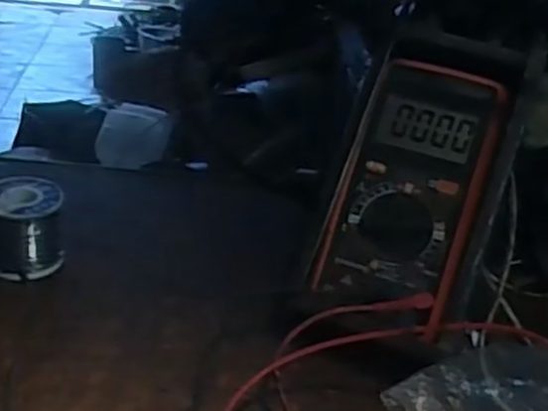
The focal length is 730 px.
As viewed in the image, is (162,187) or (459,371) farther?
(162,187)

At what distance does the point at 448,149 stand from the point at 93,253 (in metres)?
0.26

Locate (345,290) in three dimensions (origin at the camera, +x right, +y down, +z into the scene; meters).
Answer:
(0.045, 0.053, 0.460)

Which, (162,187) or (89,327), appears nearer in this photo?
(89,327)

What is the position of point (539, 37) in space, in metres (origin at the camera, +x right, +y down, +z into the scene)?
(0.223, -0.141, 0.611)

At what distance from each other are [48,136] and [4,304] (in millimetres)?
1919

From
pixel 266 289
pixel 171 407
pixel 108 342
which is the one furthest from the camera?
pixel 266 289

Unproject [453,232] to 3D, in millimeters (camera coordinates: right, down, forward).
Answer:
(113, 17, 457)

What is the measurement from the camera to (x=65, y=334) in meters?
0.45

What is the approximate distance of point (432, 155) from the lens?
18.59 inches

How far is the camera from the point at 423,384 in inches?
15.82

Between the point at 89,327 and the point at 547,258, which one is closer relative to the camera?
the point at 89,327

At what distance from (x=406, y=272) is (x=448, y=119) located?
10.5 centimetres

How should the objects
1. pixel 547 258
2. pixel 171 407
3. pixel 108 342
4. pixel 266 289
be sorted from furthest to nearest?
1. pixel 547 258
2. pixel 266 289
3. pixel 108 342
4. pixel 171 407

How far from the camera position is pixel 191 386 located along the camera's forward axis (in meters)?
0.42

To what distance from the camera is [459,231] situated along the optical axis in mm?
455

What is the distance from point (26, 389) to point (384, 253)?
0.23m

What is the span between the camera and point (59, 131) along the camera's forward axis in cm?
227.8

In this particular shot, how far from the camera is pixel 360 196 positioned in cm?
47.4

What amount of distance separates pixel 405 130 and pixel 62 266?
0.25 metres

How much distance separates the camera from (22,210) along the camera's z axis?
46.6 cm

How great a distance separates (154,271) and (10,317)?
0.323ft

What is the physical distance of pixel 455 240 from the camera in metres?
0.46
